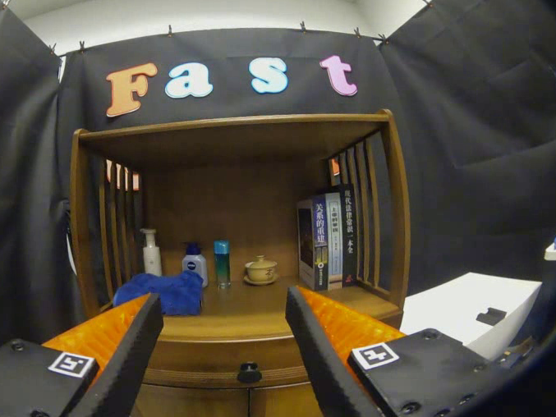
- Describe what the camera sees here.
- A wooden cabinet with an open shelf stands in front of black fabric, with colorful letters hanging above it. On the shelf are a few bottles, a crumpled cloth, a small lidded cup and some upright books. Two gripper fingers with orange inner surfaces reach in from the bottom of the view.
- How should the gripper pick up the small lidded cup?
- Grip it gently around the body and keep it level so the loose-looking lid doesn't slide off.
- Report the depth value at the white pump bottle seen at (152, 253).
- Along the camera's viewing axis, the white pump bottle seen at (152, 253) is 0.637 metres out.
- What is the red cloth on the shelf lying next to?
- The cloth is blue, and it's next to the bottles.
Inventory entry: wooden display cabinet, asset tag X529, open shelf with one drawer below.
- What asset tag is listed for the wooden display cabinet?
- The cabinet's asset tag is X529.
